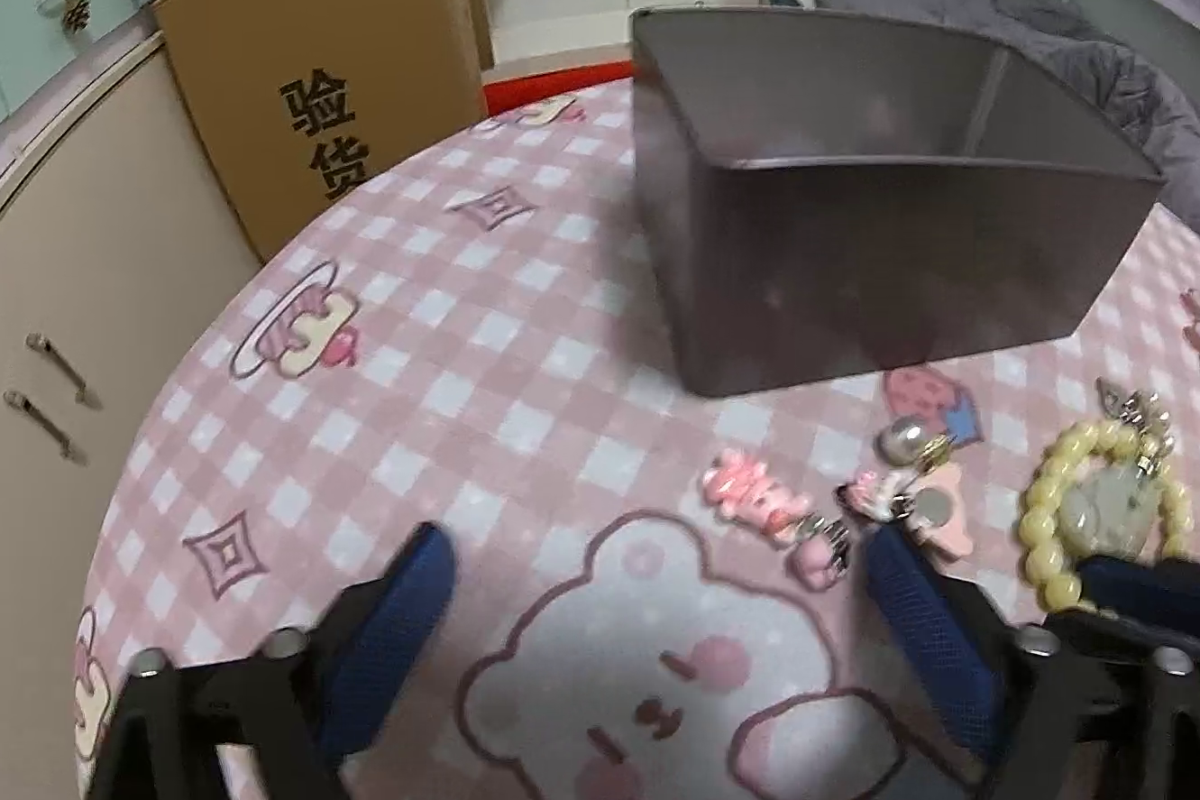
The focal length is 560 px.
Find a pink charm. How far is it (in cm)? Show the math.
Pixel: (740, 485)
Opposite edges: (705, 471), (801, 519)
Size in the image = sqrt((801 - 705)^2 + (519 - 471)^2) = 107 px
Real size: about 2.4 cm
Distance from the camera = focal length * real size / size in the image = 560 * 2.4 / 107 = 12.6 cm
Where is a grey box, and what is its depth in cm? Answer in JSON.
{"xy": [861, 192], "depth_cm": 9.3}
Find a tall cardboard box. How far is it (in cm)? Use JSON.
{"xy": [325, 53], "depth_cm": 56.3}
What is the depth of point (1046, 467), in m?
0.121
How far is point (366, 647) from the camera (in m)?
0.072
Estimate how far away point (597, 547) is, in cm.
11.6
